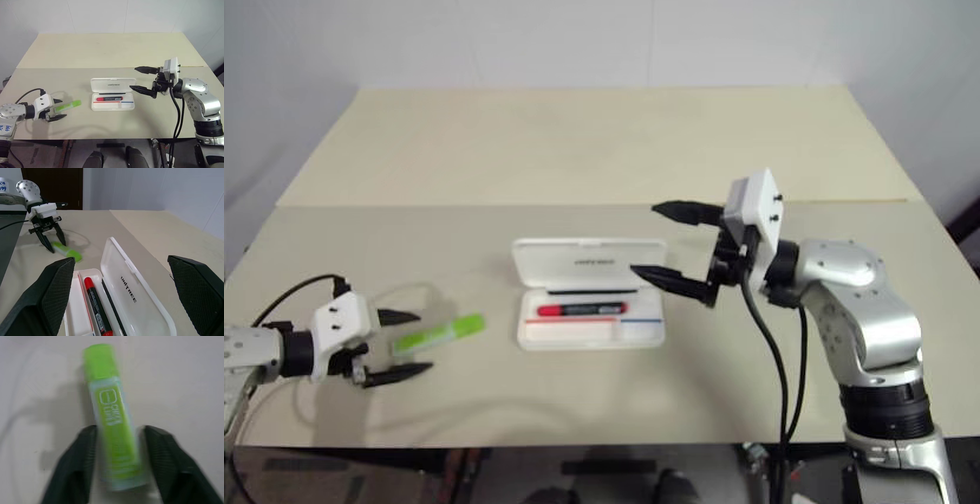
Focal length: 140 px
The estimated depth of the marker at x=112, y=416 from the camera is 0.092 metres.
The depth at the point at x=60, y=403 is 0.118 metres.
From the viewpoint of this photo, the point at x=122, y=460 is 0.087 metres away.
The distance of the marker at x=112, y=416 from the point at x=108, y=362 is about 0.042 metres.
Measured from the camera, the point at x=96, y=409 is 0.095 metres away.
